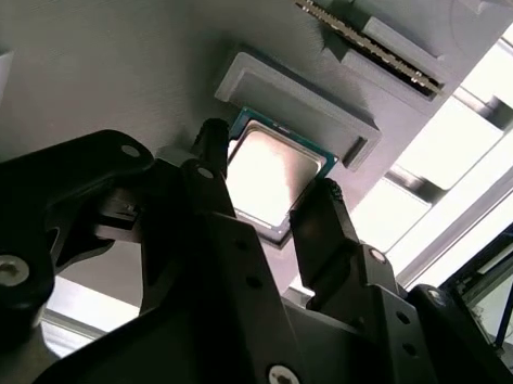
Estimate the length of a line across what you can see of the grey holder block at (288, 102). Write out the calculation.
True size ≈ 5.7 cm
Endpoints: (227, 70), (373, 148)
Size in pixels = √((373 − 227)² + (148 − 70)²) = 166 px
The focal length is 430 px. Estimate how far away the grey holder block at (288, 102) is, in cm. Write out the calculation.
Depth = focal length × true size ÷ size in pixels = 430 × 5.7 ÷ 166 = 14.8 cm
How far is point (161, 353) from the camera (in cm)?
6.7
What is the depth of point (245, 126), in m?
0.14
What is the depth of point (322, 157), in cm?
14.5
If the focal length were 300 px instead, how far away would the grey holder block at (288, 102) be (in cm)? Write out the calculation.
Depth = focal length × true size ÷ size in pixels = 300 × 5.7 ÷ 166 = 10.3 cm
